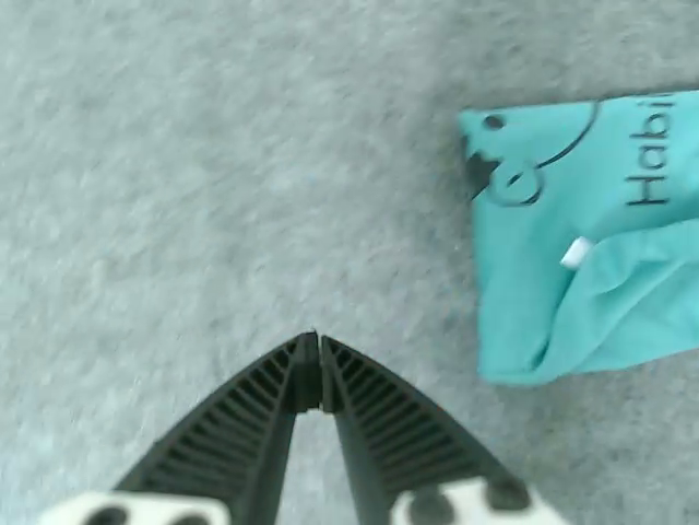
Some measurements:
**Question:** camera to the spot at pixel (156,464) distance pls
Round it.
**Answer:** Approximately 9 centimetres

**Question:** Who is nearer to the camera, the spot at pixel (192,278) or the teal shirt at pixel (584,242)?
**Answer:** The teal shirt at pixel (584,242)

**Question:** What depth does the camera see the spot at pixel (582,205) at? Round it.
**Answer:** Approximately 25 centimetres

